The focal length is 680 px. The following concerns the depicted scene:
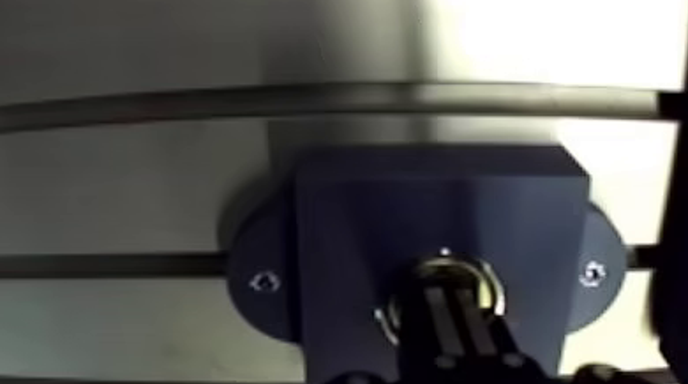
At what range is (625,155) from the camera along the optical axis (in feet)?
0.62

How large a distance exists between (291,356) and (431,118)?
8.9 cm

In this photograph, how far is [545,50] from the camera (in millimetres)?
176

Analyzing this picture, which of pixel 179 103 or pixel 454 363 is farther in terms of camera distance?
pixel 179 103

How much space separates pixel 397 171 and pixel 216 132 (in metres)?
0.05

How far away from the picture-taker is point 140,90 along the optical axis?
17.9 centimetres

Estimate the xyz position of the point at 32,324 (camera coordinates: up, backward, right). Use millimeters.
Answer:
(-44, -210, -106)

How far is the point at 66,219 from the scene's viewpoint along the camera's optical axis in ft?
0.64

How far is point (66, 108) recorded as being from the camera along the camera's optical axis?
0.19m

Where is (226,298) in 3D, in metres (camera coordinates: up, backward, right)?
(-0.033, -0.206, -0.036)

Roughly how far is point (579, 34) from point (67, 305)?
0.18 meters

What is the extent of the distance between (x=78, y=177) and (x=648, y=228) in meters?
0.17

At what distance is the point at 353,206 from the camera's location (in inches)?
6.57

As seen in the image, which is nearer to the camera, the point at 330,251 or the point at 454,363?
the point at 454,363

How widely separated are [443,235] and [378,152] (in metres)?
0.03

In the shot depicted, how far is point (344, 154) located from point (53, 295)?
0.352 ft

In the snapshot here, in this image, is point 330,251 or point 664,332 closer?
point 330,251

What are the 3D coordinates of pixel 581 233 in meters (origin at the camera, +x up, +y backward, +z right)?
(-0.010, -0.172, 0.063)

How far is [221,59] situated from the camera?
177mm

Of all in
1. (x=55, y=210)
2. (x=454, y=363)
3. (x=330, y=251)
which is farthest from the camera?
(x=55, y=210)

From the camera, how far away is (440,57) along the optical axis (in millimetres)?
177

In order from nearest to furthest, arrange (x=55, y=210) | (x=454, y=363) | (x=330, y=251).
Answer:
(x=454, y=363), (x=330, y=251), (x=55, y=210)

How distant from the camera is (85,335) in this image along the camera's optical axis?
21.1 centimetres
